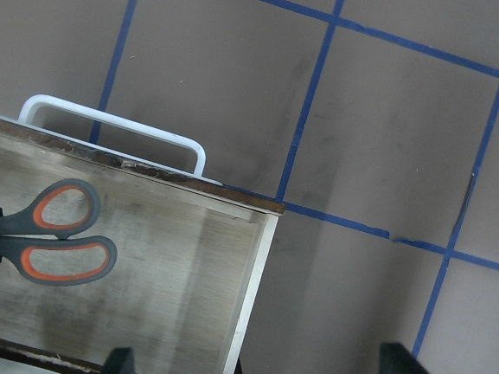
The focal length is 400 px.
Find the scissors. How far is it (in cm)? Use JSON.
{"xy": [27, 222], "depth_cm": 26.4}
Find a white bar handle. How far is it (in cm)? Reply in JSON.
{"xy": [36, 101], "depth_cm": 35.2}
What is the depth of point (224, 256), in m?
0.40
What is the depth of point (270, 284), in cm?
52.3
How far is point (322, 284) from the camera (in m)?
0.53
